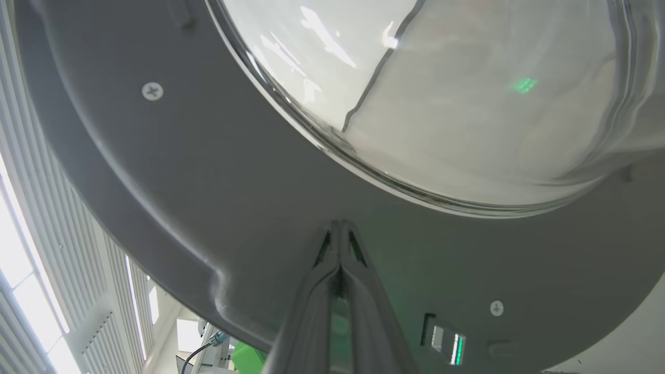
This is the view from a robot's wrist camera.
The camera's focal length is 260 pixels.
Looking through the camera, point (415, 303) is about 10.4 centimetres away.
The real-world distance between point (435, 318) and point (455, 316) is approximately 0.8 centimetres.
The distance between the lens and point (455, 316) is 10.4 centimetres.
